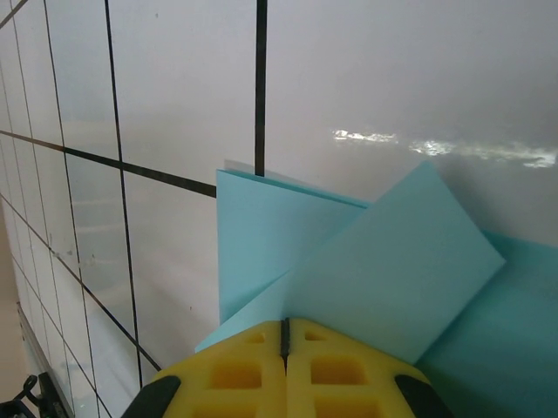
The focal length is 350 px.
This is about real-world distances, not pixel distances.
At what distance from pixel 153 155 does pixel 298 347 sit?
9.9 centimetres

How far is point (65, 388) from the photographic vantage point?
394 mm

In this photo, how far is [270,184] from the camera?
3.59 inches

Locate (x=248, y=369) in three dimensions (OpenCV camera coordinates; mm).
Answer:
(-6, 32, 71)

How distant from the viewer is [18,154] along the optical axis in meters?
0.360

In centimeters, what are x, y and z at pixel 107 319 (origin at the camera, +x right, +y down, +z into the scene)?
(-11.2, 7.0, 22.5)

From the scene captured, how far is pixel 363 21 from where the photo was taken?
66mm

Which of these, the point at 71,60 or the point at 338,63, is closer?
the point at 338,63

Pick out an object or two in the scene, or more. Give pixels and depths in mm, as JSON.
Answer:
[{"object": "paper", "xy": [384, 261], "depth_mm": 69}]

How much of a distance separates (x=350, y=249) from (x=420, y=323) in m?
0.020

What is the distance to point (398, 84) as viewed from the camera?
0.208 feet

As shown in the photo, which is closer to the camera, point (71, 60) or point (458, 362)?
point (458, 362)

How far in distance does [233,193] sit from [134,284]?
0.344 ft

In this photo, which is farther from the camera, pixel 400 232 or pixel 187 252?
pixel 187 252

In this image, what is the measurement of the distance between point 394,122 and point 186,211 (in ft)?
0.278

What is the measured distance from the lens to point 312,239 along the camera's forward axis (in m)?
0.085

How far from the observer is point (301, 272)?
0.280ft

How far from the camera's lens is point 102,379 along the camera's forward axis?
0.858 ft
